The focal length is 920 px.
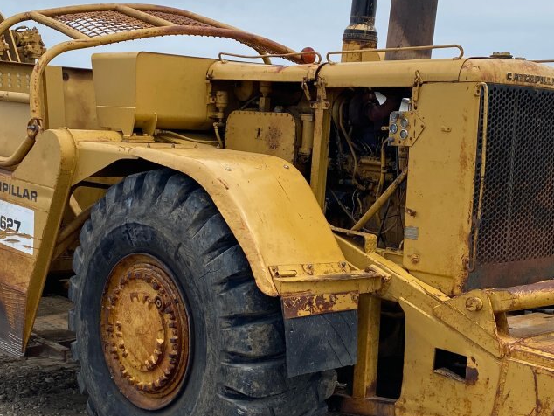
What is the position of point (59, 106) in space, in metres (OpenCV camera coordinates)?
(-1.33, -0.62, 5.62)

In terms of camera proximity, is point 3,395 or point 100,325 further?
point 3,395

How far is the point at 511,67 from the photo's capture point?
4445 millimetres

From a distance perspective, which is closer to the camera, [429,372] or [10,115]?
[429,372]

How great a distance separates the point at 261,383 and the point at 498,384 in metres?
1.03

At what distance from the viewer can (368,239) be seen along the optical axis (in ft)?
15.1

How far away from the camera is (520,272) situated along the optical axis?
4667mm

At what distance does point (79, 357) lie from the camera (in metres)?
4.87

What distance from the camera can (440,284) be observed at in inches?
173

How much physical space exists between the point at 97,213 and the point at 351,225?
4.49ft

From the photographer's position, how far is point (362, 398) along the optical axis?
4461 mm

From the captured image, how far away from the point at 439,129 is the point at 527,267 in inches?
35.4

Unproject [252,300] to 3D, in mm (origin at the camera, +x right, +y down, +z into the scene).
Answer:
(-107, 408, 4062)

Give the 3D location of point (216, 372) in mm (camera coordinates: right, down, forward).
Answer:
(-273, 739, 4107)

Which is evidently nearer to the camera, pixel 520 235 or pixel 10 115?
pixel 520 235

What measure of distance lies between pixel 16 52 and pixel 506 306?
4625 mm

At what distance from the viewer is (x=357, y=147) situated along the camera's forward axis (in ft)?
16.3

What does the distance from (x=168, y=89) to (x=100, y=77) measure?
441mm

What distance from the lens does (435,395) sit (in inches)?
166

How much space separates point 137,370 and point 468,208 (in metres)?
1.80

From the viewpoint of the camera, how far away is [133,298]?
15.0ft
